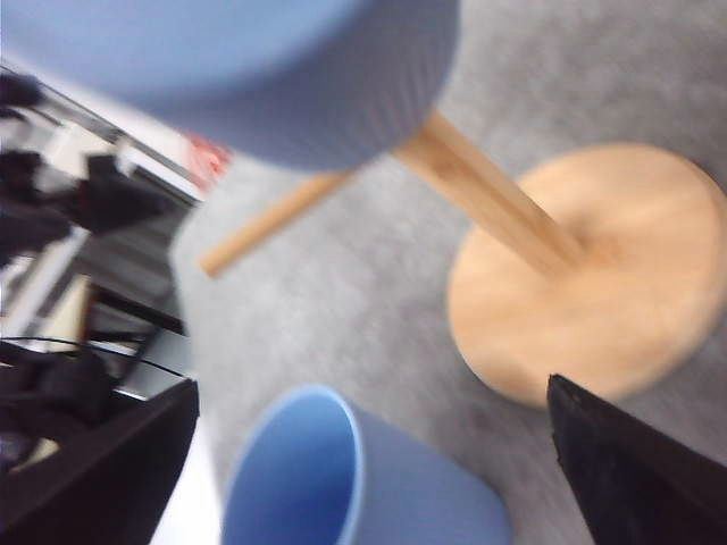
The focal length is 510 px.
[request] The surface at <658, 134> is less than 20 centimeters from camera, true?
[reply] no
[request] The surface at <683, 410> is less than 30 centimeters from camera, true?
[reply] yes
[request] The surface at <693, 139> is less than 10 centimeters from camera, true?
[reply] no
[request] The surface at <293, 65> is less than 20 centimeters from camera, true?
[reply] yes
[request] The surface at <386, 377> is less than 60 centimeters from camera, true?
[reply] yes
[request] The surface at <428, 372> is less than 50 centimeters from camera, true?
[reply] yes
